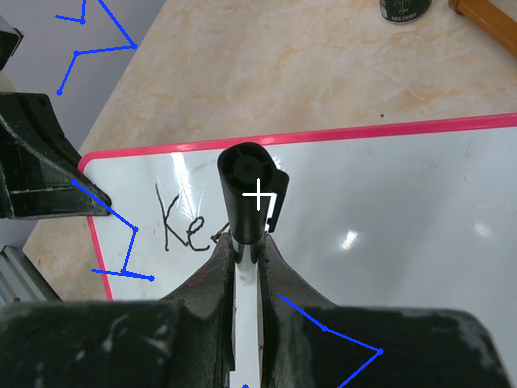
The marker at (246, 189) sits 7.3 cm from the camera.
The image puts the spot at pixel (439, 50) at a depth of 34.7 cm.
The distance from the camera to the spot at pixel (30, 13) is 54.8 cm.
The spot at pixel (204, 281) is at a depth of 9.1 cm.
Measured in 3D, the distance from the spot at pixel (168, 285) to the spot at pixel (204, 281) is 16.9 cm.
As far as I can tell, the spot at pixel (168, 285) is 24.5 cm from the camera.
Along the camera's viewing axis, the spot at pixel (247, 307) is 22.3 cm out.
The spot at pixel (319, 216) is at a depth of 18.4 cm.
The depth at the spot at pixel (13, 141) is 25.4 cm.
